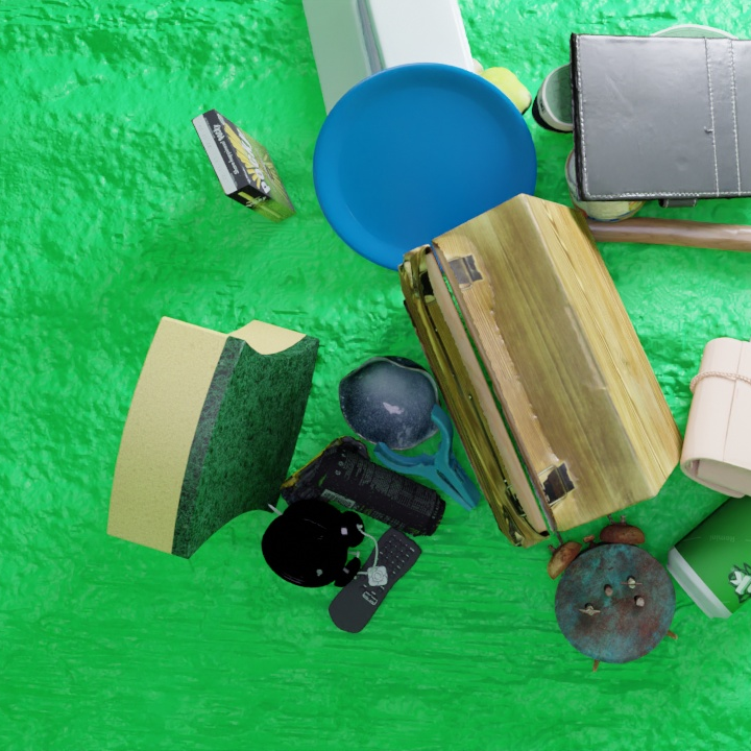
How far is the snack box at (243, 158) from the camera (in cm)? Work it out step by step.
Edges: (216, 110), (268, 218)
True size across the view ≈ 12.2 cm
Size in the image = √((268 - 216)² + (218 - 110)²) = 120 px
Focal length ≈ 960 px
Depth = focal length · true size / size in the image = 960 · 12.2 / 120 = 97.6 cm
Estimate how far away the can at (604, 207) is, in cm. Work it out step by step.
Edges: (565, 161), (636, 212)
True size across the view ≈ 9.0 cm
Size in the image = √((636 - 565)² + (212 - 161)²) = 87 px
Depth = focal length · true size / size in the image = 960 · 9.0 / 87 = 99.3 cm
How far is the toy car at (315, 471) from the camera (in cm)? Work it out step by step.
Edges: (284, 499), (361, 441)
True size across the view ≈ 10.3 cm
Size in the image = √((361 - 284)² + (499 - 441)²) = 96 px
Depth = focal length · true size / size in the image = 960 · 10.3 / 96 = 103.0 cm
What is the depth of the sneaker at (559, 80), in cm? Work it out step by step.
Edges: (538, 124), (708, 26)
True size across the view ≈ 20.3 cm
Size in the image = √((708 - 538)² + (124 - 26)²) = 196 px
Depth = focal length · true size / size in the image = 960 · 20.3 / 196 = 99.4 cm
